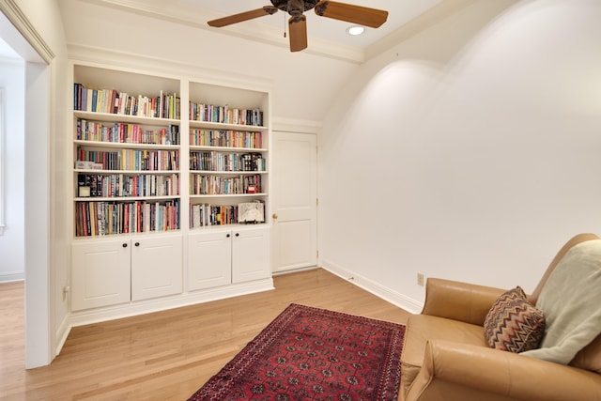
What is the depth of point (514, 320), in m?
1.312
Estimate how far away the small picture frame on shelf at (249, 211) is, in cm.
345.5
